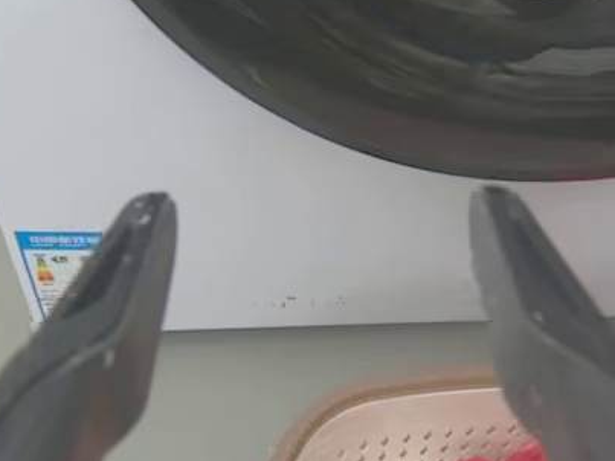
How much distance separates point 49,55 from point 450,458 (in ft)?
1.049

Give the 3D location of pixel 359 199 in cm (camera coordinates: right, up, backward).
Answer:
(3.4, 2.1, -48.0)

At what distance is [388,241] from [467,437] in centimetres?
13.8

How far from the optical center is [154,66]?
15.33 inches

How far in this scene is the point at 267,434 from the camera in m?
0.558

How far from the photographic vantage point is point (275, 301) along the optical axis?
563 mm

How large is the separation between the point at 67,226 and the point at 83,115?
98 mm

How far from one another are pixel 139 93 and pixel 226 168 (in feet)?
0.240

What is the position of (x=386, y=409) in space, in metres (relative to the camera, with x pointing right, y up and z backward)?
(0.045, -0.099, -0.424)

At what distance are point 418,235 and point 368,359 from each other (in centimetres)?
13.2

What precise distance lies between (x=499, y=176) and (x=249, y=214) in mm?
164

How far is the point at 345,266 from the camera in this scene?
0.534m

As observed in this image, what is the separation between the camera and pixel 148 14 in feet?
1.077

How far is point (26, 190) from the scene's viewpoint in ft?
1.503

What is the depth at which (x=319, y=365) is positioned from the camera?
59.4 cm

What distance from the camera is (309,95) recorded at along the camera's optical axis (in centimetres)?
36.3

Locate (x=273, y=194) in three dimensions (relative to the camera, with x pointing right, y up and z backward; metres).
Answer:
(-0.020, 0.023, -0.472)

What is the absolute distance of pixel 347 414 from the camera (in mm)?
418
